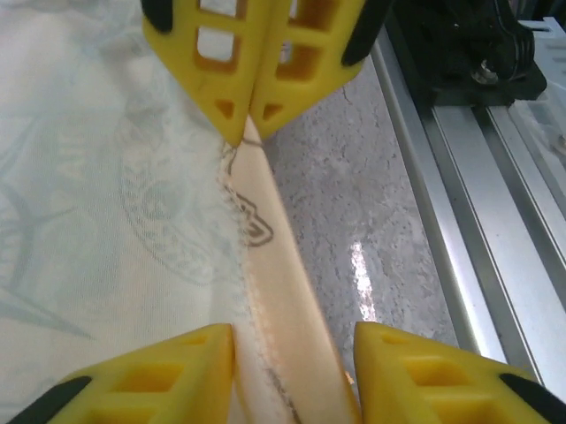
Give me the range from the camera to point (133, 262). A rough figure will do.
about 119 mm
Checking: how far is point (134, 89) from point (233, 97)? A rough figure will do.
about 96 mm
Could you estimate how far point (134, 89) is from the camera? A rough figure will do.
about 159 mm
